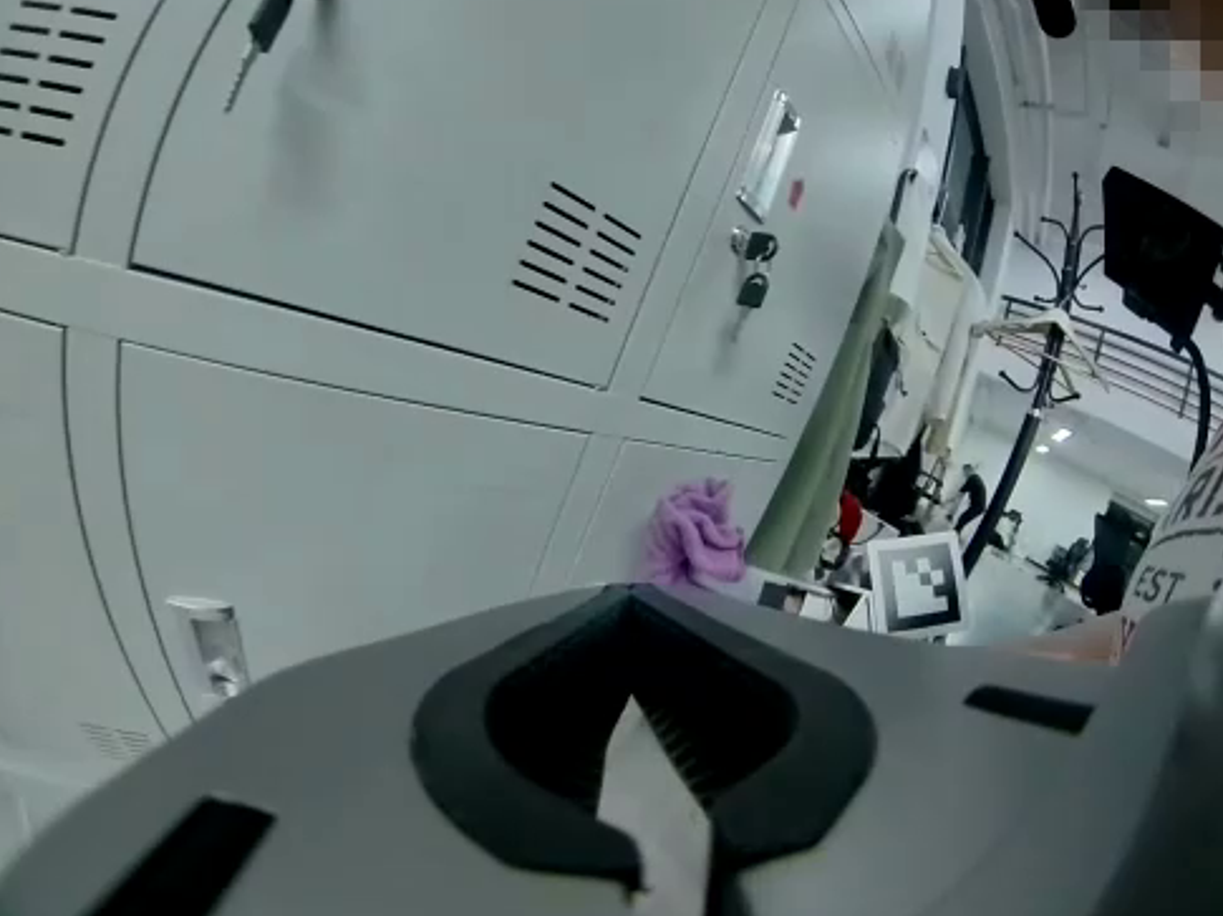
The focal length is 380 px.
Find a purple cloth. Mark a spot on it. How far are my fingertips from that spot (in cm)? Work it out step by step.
Where the fingertips would meet: pixel (654, 579), depth ~ 11.0 cm
Purple cloth: pixel (694, 546), depth ~ 24.8 cm
Ahead = object depth - fingertip depth = 24.8 - 11.0 = 13.8 cm
Right of the fingertips ~ 3.7 cm
Down from the fingertips ~ 4.3 cm
Total distance = sqrt(ahead**2 + right**2 + down**2) = sqrt(13.8**2 + 3.7**2 + 4.3**2) = 14.9 cm
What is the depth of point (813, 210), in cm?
32.0
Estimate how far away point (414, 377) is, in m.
0.176
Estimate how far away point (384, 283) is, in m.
0.153
